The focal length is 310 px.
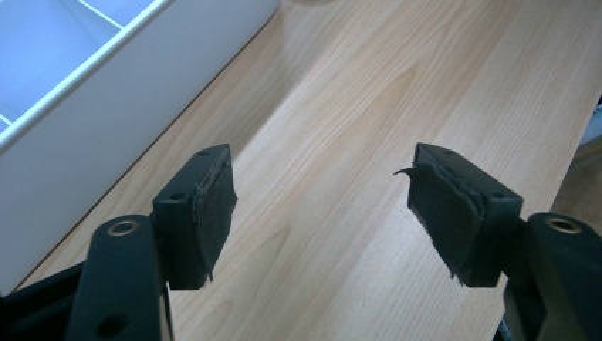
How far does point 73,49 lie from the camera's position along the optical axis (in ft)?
0.625

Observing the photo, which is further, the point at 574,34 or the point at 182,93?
the point at 574,34

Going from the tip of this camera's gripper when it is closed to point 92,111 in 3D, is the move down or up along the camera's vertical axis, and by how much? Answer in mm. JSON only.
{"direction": "up", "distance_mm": 26}

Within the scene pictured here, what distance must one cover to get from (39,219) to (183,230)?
11.2cm

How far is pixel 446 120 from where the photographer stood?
8.15 inches

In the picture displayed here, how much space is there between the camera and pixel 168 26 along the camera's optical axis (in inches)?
5.17

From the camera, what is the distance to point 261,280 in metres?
0.168

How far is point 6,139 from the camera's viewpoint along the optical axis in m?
0.100

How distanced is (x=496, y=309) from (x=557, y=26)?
22.2 cm

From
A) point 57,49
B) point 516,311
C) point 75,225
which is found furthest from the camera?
point 57,49

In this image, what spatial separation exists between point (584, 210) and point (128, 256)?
0.257m

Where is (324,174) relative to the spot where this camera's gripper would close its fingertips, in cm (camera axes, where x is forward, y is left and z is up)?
(7.8, -0.4, 0.0)

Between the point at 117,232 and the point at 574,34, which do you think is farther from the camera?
the point at 574,34

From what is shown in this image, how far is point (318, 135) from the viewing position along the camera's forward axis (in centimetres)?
19.7

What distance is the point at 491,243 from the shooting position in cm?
7.3

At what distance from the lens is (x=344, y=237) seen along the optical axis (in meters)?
0.178

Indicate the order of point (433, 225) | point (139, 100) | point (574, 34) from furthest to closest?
point (574, 34) > point (139, 100) > point (433, 225)

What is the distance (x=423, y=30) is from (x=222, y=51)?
0.150 meters

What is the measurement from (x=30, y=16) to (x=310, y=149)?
0.649 feet

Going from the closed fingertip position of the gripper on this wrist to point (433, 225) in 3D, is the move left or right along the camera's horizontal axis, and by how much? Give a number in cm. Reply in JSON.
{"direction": "right", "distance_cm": 2.9}

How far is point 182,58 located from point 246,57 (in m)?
0.064

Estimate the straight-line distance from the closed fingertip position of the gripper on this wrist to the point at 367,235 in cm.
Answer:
8.2

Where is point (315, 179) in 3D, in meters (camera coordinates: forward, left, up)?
(0.187, -0.009, -0.005)

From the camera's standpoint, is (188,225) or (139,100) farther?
(139,100)

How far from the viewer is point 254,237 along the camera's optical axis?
17.4 cm

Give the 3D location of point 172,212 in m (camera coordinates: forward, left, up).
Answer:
(0.069, 0.029, -0.009)

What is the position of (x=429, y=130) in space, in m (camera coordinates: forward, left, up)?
(0.204, -0.085, 0.027)
